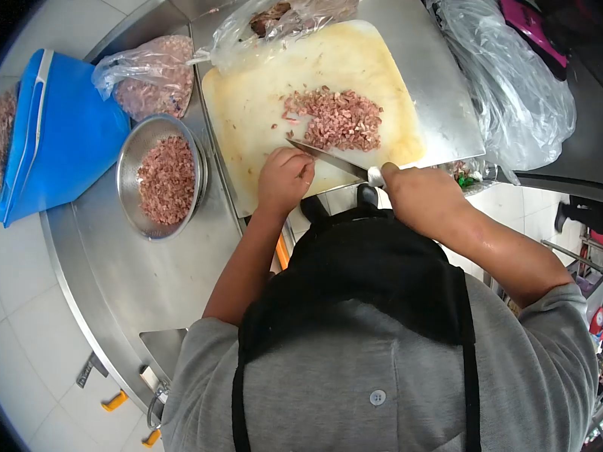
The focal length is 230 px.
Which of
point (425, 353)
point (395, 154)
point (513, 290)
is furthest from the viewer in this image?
point (395, 154)

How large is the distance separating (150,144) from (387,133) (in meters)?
0.504

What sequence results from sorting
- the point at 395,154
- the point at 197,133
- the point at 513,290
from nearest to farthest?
the point at 513,290, the point at 395,154, the point at 197,133

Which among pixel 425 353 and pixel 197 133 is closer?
pixel 425 353

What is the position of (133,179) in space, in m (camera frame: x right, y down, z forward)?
(-0.396, -0.113, 0.430)

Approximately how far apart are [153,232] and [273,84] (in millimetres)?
386

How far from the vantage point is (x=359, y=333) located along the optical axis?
0.196 metres

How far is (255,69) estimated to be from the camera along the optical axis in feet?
1.257

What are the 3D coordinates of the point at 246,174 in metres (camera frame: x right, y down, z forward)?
(-0.106, -0.101, 0.434)

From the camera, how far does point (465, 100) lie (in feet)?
1.238

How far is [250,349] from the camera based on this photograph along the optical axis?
0.203 meters

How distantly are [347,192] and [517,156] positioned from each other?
2.952 feet

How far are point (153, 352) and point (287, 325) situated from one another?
0.776 metres

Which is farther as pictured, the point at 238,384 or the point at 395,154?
the point at 395,154

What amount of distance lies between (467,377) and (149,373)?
1.015 metres

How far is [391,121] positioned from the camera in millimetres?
385

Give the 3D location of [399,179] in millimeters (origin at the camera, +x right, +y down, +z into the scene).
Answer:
(116, -57, 256)

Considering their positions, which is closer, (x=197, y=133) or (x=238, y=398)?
(x=238, y=398)

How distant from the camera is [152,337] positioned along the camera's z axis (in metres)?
0.634

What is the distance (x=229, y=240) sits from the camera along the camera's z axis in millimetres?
528

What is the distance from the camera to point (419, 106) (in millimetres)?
396

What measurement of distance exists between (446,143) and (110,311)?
1.146m

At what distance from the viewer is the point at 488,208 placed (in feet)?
3.957
